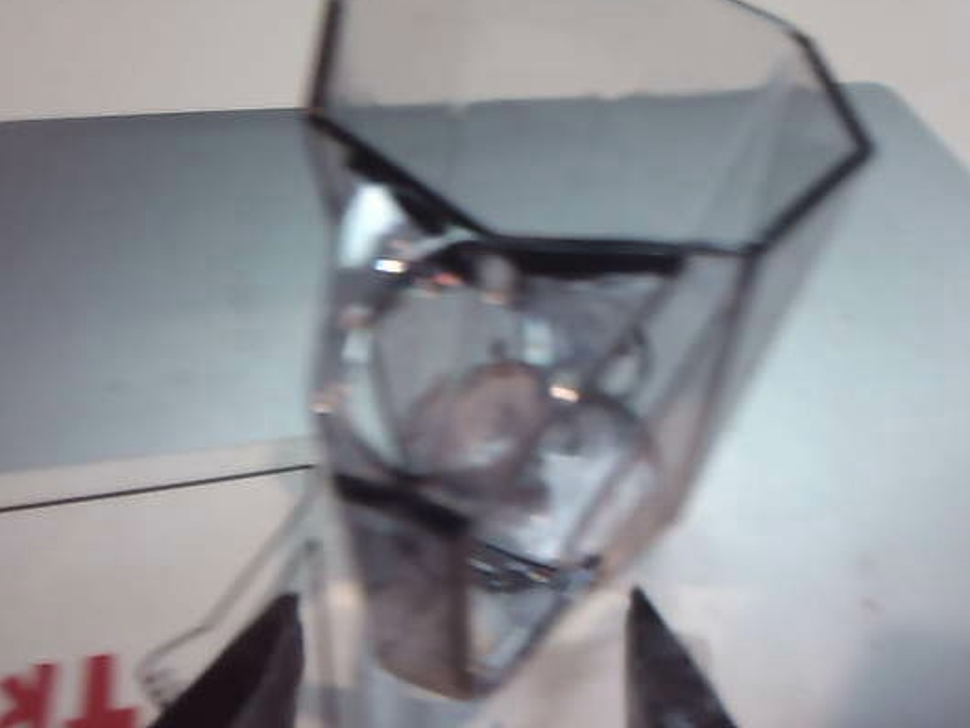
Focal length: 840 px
Input: How much lateral travel brings the tool tip in line with the laptop located at x=108, y=266? A rough figure will do. Reply in plain English.
Output: For the laptop located at x=108, y=266: 0.11m left.
Input: What is the projected distance from the fingertips to the laptop located at x=108, y=266 along the approach direction? A rough figure will do. Reply in plain English.
Output: 0.13m forward.
